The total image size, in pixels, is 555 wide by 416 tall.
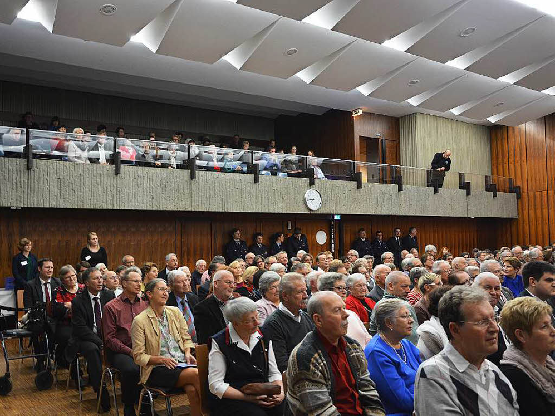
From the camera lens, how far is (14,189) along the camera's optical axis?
9.05 meters

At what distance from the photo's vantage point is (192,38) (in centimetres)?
1063

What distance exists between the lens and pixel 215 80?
13.5 m

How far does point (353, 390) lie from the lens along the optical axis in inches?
113

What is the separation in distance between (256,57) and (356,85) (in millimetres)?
3229

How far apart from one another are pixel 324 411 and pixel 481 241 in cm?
1759

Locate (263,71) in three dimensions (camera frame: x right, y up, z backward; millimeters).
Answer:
(-354, 3372, -12203)

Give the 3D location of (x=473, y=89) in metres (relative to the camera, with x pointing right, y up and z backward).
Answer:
(6.12, 3.70, -15.42)

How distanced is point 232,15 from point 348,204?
590cm

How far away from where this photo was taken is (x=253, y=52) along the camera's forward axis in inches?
456

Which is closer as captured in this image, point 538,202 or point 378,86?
point 378,86

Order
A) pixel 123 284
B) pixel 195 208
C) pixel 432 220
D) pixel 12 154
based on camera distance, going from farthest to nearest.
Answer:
1. pixel 432 220
2. pixel 195 208
3. pixel 12 154
4. pixel 123 284

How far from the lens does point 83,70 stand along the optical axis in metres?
13.0

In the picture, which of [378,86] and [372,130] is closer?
[378,86]

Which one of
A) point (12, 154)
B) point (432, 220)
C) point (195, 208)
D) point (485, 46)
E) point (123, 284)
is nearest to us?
point (123, 284)

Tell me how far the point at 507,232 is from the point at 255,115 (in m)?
10.4

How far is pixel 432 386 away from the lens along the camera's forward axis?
7.07 ft

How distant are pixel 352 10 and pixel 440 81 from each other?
17.7 feet

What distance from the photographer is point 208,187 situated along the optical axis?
1128 centimetres

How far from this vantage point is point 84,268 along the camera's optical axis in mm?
7777

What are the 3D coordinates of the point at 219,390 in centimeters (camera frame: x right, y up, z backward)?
(-39, -122, -330)

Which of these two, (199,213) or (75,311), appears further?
(199,213)

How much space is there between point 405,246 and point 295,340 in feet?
39.7
